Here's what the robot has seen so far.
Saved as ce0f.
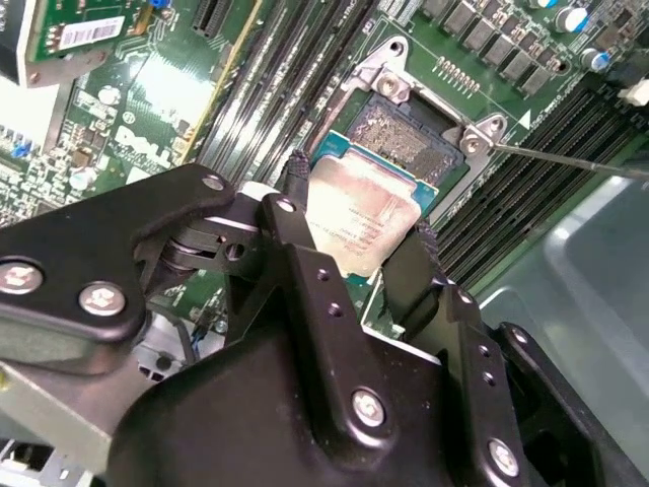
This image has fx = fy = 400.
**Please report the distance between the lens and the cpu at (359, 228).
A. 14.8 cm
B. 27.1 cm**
A

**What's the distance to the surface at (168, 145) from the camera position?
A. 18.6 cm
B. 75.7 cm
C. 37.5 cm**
A

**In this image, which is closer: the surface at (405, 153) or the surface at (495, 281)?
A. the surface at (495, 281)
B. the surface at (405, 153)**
B

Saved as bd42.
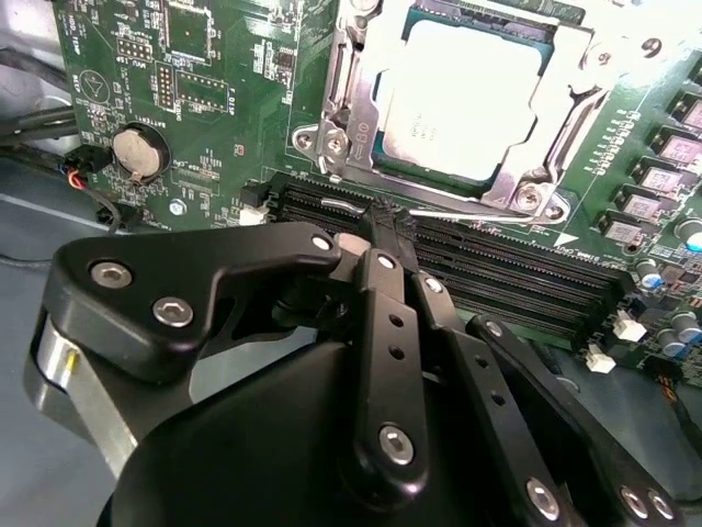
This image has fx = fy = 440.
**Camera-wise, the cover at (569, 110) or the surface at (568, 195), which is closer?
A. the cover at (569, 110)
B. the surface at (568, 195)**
A

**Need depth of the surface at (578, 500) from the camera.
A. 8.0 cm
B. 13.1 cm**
A

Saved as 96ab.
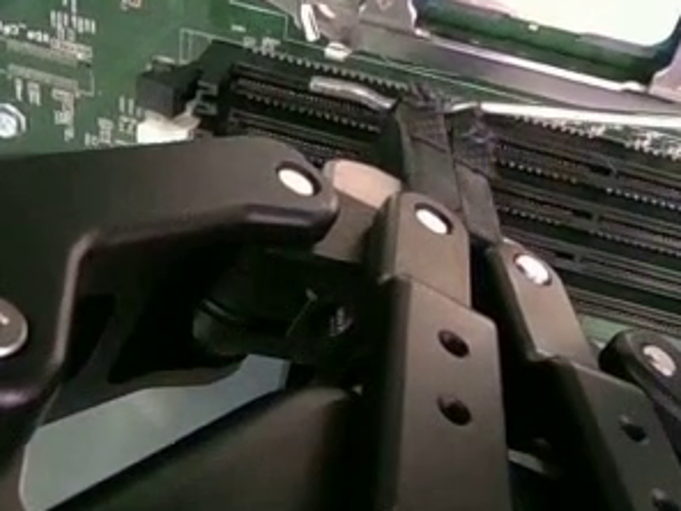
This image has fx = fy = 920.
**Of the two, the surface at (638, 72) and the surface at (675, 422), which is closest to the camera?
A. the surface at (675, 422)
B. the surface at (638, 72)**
A

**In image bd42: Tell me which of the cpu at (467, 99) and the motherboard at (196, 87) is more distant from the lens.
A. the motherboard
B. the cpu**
A

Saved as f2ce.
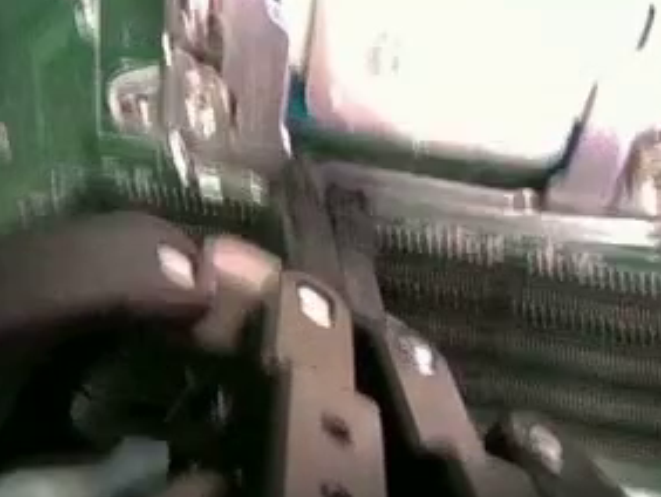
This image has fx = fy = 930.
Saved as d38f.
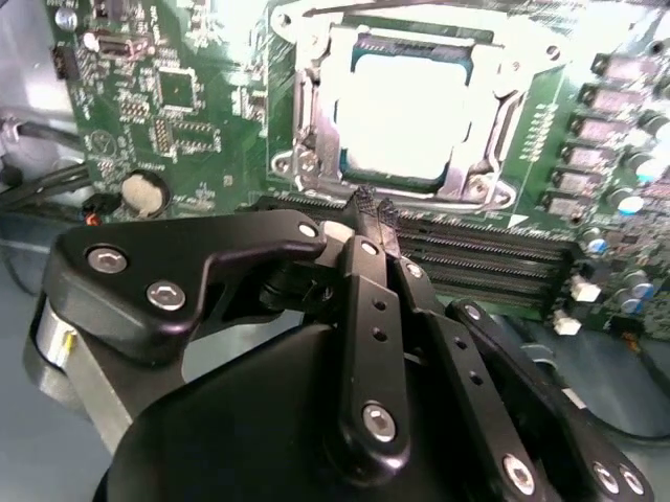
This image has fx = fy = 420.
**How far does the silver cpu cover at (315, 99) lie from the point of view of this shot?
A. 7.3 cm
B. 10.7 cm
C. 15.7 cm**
C

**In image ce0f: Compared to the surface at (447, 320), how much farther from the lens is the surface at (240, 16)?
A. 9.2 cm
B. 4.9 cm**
B

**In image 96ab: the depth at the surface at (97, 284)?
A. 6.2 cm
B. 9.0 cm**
B

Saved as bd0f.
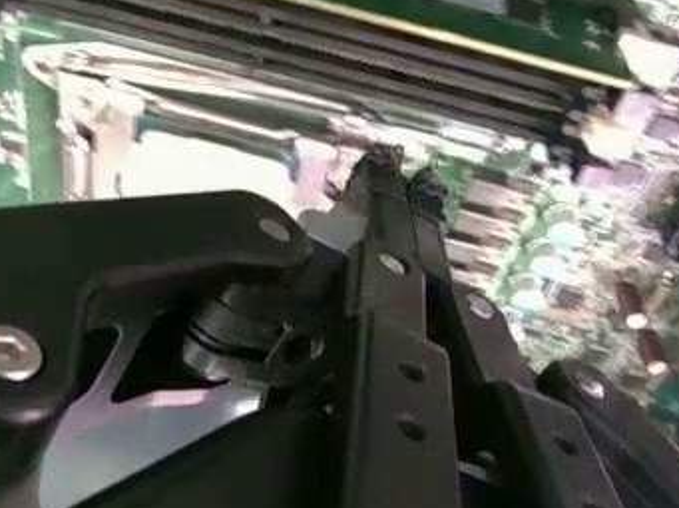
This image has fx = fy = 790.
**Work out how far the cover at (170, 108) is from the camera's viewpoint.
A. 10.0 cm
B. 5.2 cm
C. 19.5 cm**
C

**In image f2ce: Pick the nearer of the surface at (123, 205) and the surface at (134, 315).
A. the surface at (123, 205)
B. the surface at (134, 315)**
B

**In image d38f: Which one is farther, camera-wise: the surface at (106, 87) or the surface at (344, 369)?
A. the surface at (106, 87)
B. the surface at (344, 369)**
A

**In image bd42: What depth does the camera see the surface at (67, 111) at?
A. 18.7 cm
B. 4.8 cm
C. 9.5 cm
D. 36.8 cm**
A

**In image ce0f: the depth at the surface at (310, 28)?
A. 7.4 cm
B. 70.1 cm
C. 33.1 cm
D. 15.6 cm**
D

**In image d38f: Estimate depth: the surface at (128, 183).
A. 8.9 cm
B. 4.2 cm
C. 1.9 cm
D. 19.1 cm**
D

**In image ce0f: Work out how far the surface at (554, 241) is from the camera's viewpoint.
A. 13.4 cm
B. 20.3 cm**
B

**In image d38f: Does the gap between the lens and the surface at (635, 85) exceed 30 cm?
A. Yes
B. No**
B

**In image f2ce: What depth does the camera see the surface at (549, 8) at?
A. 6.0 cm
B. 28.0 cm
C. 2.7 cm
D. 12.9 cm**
D

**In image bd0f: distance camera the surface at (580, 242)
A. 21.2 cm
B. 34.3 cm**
A

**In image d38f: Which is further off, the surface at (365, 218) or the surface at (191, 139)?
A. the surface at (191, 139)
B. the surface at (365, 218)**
A

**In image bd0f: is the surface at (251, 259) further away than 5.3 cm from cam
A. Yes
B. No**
A

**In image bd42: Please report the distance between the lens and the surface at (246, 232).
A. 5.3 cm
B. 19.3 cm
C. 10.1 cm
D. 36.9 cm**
C

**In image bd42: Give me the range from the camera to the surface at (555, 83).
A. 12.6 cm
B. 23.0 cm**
A

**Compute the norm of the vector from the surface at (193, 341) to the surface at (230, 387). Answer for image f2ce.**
0.8 cm

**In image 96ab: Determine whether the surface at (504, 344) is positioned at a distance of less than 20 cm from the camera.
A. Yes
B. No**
A

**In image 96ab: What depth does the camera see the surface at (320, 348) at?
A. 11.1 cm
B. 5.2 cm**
A

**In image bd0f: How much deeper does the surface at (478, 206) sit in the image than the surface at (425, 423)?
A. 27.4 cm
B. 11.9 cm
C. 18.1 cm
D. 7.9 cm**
B

